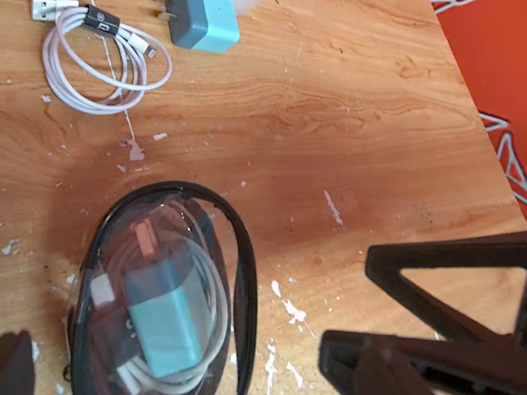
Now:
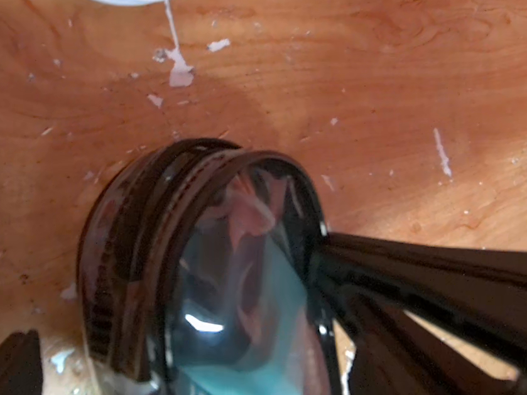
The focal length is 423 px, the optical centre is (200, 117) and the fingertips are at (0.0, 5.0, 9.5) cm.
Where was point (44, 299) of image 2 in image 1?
[57, 281]
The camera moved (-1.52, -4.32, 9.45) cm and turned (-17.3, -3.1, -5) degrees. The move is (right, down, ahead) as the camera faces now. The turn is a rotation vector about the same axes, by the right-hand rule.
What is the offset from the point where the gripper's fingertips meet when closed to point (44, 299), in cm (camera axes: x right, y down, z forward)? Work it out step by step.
Match in image 1: (57, 281)
Lens distortion: small
Corrected for the turn = (57, 281) rotated by (17.3, 3.1, 5) degrees = (83, 134)
Parallax in y = 134 - 299 = -165 px
Pixels from centre = 134 - 117 = 17 px
Depth = (focal length × move down - pixels from centre × move ahead) / parallax = (423 × (-4.32) - 17 × 9.45) / (-165) = (-1827.36 - 160.65) / (-165) = -1988.01 / (-165) = 12.0 cm
Right of the camera ≈ -4.5 cm
Down from the camera ≈ 4.9 cm
Offset = (right, down, depth) - fingertips = (-4.5, 4.9, 12.0) - (0.0, 5.0, 9.5) = (-4.5, -0.1, 2.5) cm
Would closing now pinch that exact spot? no
